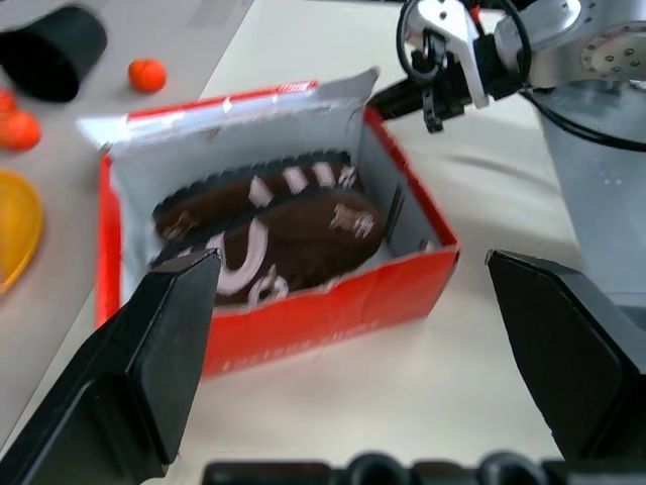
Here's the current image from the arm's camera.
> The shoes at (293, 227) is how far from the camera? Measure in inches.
10.1 inches
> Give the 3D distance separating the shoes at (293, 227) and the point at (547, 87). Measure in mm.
229 millimeters
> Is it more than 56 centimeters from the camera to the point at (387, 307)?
nope
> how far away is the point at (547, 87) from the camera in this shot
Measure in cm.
30.4 centimeters
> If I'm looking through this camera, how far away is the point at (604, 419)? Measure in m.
0.062 meters
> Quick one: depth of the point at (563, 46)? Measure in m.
0.272 meters
